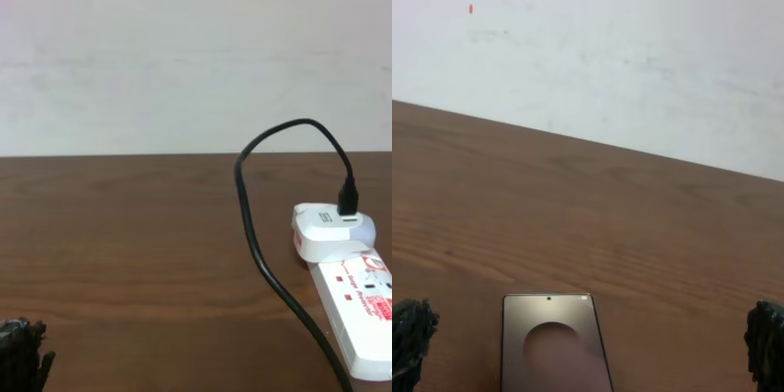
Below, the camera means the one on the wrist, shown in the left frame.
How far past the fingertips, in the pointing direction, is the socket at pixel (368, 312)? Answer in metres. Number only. 0.166
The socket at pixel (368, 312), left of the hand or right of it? right
